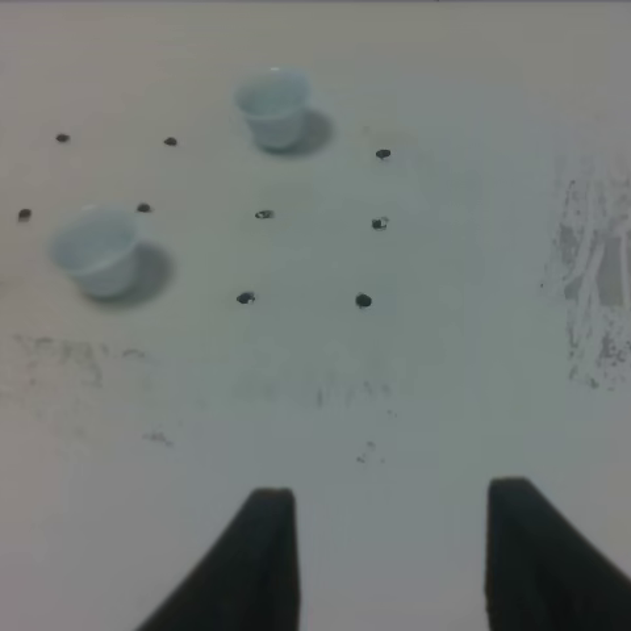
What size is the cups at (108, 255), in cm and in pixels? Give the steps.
Real size ≈ 5.0 cm
Endpoints: (75, 219), (134, 282)
Apparent size = √((134 - 75)² + (282 - 219)²) = 86 px
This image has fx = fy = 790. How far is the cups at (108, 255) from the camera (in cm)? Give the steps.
Distance from the camera = focal length · real size / apparent size = 790 · 5.0 / 86 = 45.9 cm
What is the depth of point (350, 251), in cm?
50.1
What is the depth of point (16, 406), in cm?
44.8
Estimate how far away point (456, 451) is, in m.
0.40
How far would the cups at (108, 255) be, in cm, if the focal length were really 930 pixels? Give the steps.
Distance from the camera = focal length · real size / apparent size = 930 · 5.0 / 86 = 54.1 cm
